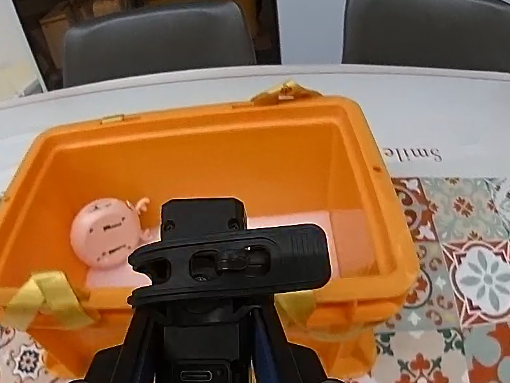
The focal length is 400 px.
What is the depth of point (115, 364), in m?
0.088
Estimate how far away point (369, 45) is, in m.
0.635
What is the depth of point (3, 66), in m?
1.618
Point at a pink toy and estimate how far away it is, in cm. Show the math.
Pixel: (106, 231)
Opposite edges: (108, 197), (111, 267)
Size in the image = √((111 - 108)² + (267 - 197)²) = 70 px
True size ≈ 6.9 cm
Depth = focal length · true size / size in the image = 400 · 6.9 / 70 = 39.4 cm
